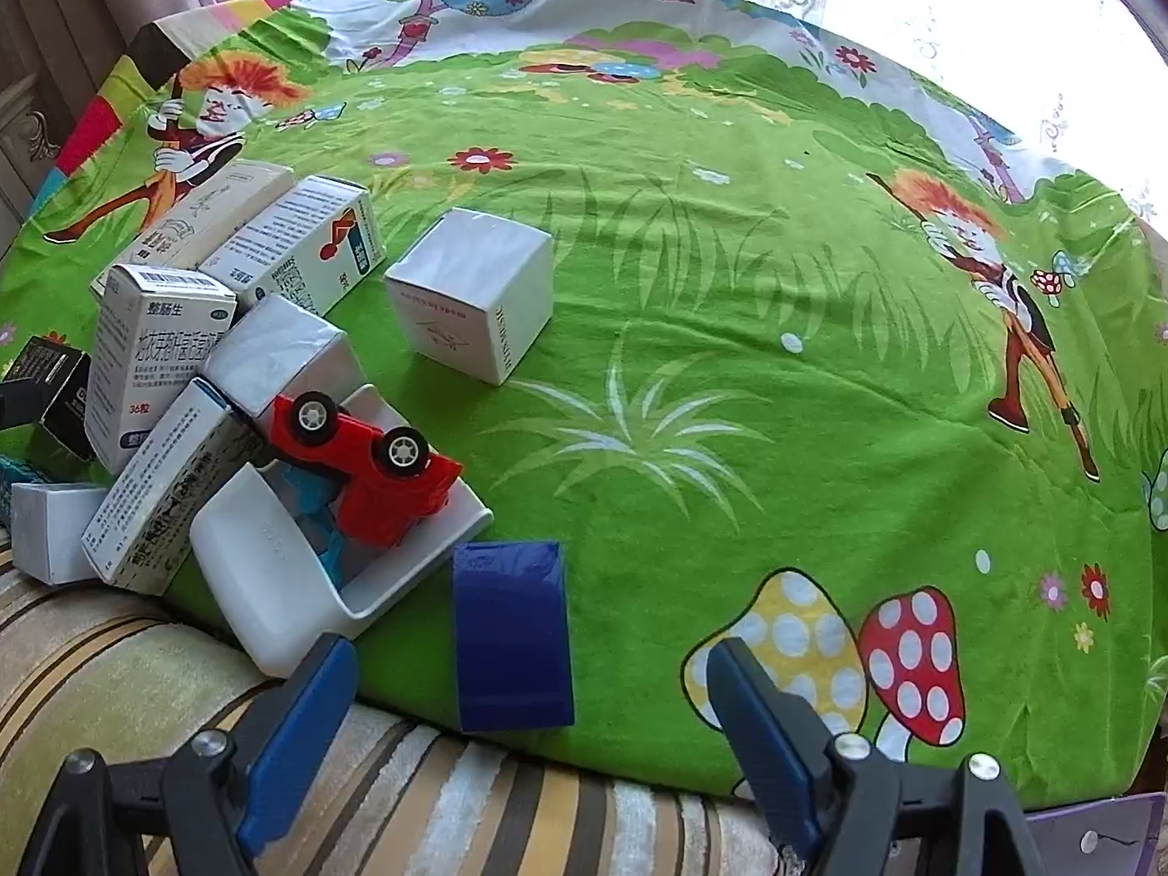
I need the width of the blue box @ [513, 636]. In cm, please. 2.8cm
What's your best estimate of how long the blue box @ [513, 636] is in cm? 4.8cm
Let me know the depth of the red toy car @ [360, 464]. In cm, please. 12.7cm
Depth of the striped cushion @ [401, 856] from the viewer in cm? 9.1cm
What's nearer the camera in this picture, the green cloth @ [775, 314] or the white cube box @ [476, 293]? the white cube box
